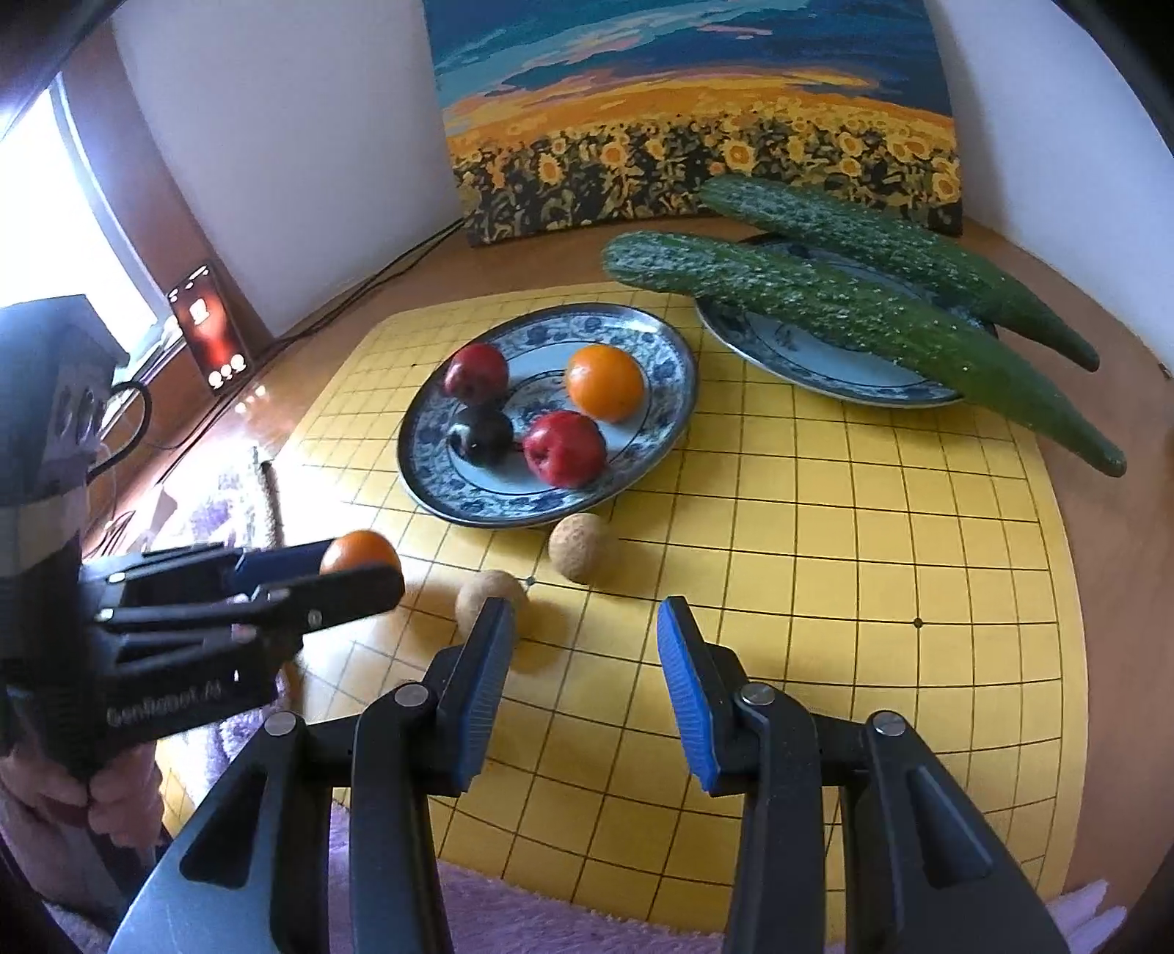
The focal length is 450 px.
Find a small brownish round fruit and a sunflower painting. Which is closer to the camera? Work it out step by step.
Small brownish round fruit: pixel (580, 541), depth ≈ 14.6 cm
Sunflower painting: pixel (593, 111), depth ≈ 29.7 cm
Compare the depths: 14.6 < 29.7
Closer: small brownish round fruit
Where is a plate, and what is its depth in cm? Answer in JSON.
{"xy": [503, 494], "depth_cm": 18.9}
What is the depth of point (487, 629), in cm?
10.2
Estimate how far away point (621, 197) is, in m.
0.345
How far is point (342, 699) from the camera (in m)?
0.153
